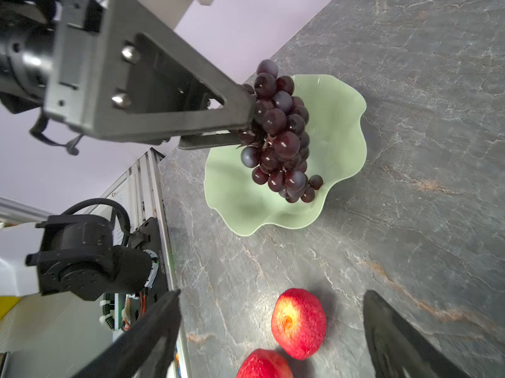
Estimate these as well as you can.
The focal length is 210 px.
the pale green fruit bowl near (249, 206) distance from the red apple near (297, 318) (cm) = 15
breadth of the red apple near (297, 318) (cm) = 5
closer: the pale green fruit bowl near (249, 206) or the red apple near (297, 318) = red apple
